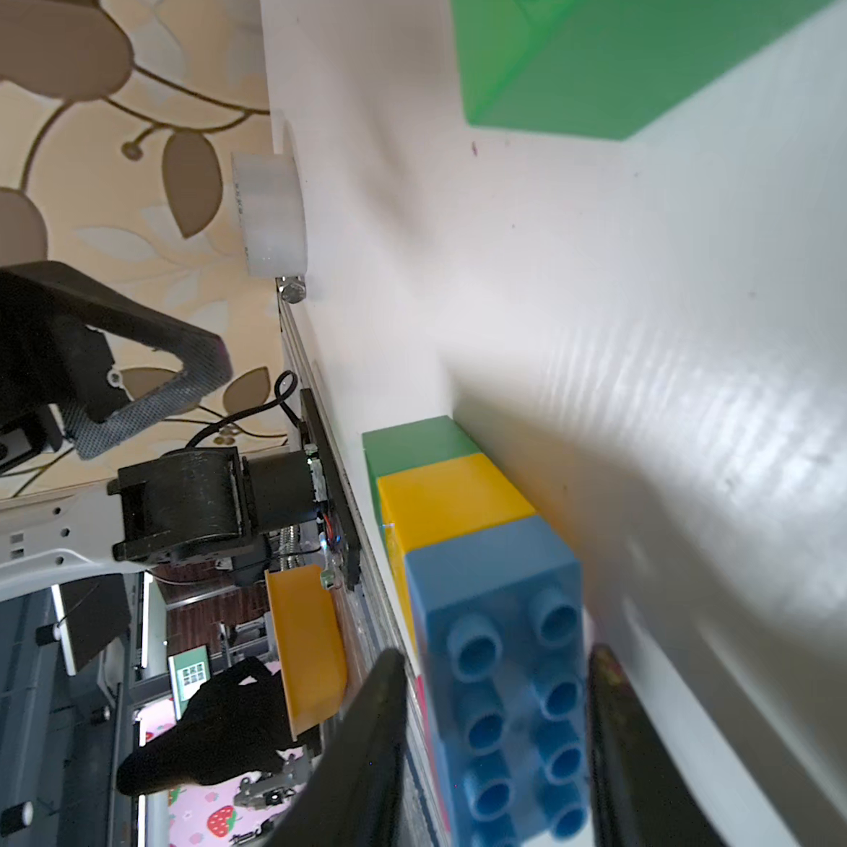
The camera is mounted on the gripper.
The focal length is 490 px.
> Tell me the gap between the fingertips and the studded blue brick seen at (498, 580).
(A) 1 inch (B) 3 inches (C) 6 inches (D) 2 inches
A
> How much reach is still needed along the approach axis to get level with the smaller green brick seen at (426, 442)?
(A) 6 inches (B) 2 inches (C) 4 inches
B
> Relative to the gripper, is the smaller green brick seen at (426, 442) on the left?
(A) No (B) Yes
B
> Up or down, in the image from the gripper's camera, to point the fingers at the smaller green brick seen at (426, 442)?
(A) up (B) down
A
